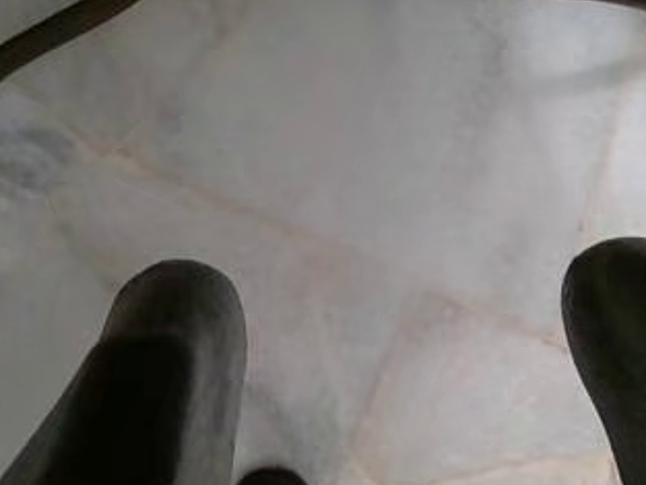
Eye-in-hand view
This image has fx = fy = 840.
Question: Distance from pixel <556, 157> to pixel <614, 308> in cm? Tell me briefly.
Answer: ~60.7 centimeters

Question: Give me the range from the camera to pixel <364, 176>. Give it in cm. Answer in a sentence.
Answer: That's 67.1 centimeters.

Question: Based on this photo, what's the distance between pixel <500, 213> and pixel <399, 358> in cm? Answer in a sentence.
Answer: That's roughly 14.1 centimeters.

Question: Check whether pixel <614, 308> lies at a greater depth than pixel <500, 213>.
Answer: No.

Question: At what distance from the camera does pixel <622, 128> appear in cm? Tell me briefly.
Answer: Roughly 67.8 centimeters from the viewpoint.

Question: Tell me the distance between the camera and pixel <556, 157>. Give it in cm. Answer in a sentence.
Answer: The camera is 67.3 centimeters from pixel <556, 157>.

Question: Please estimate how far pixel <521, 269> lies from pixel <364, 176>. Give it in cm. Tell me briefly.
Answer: Just about 14.4 centimeters.

